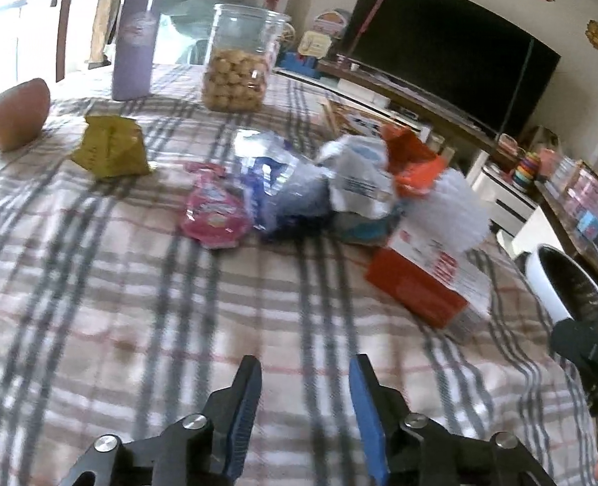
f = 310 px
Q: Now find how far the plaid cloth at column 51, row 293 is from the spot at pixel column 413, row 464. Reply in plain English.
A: roughly 18.4 cm
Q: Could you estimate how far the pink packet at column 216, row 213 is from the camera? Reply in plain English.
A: It's roughly 19.1 cm from the lens.
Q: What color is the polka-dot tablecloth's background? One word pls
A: White (but the cloth is plaid, not polka-dot)
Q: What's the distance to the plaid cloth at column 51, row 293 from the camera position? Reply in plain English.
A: 13.0 cm.
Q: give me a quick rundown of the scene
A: A gripper's two dark fingers point over a table covered in fabric. Crumpled wrappers, a pink item and a red and white box are grouped toward the far side, with a clear jar of round tan pieces behind them. A dark TV and a cluttered cabinet are in the background.
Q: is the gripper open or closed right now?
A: It's open, with a clear gap between the two fingers.
